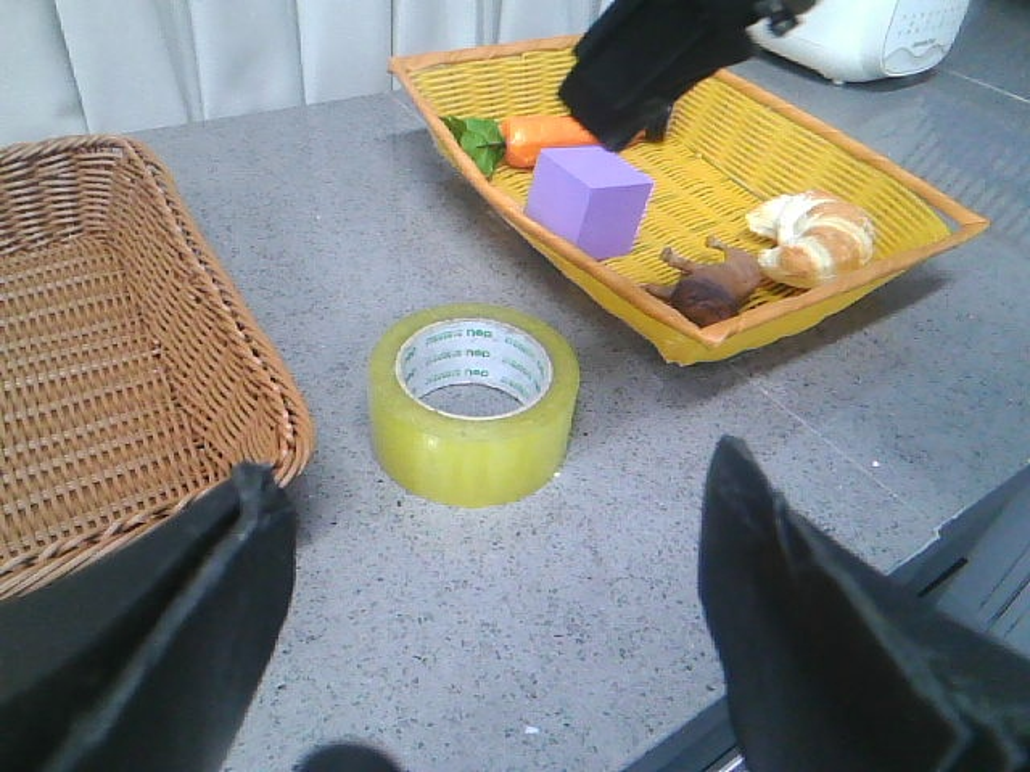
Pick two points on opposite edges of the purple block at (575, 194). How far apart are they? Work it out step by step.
Physical span ≈ 8.0 cm
Opposite edges: (534, 181), (641, 216)
Apparent span = sqrt((641 - 534)^2 + (216 - 181)^2) = 113 px
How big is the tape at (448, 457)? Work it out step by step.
Physical span ≈ 10.2 cm
Opposite edges: (369, 405), (573, 405)
Apparent span = 573 - 369 = 204 px
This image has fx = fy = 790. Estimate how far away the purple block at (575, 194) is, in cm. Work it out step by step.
Distance from the camera = focal length * physical span / apparent span = 790 * 8.0 / 113 = 55.9 cm
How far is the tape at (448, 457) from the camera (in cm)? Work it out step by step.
Distance from the camera = focal length * physical span / apparent span = 790 * 10.2 / 204 = 39.5 cm
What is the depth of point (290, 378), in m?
0.366
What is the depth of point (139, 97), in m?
0.671
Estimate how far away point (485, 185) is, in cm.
53.4
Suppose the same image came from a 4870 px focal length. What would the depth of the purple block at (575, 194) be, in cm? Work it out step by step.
Distance from the camera = focal length * physical span / apparent span = 4870 * 8.0 / 113 = 344.8 cm
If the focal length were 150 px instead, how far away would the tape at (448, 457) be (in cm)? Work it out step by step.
Distance from the camera = focal length * physical span / apparent span = 150 * 10.2 / 204 = 7.5 cm
